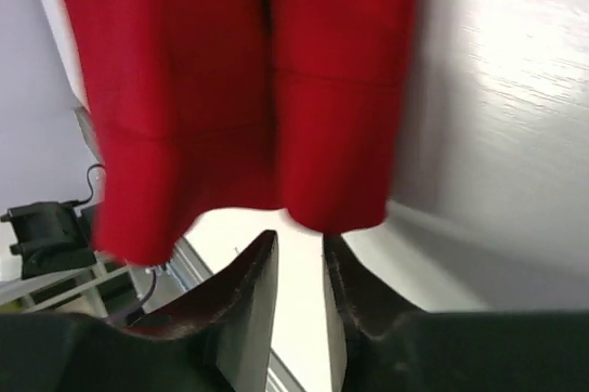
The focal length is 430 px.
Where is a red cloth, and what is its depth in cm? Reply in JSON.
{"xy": [220, 108], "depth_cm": 12.6}
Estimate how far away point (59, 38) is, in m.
0.64
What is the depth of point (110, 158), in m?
0.13
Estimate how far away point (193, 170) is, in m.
0.13
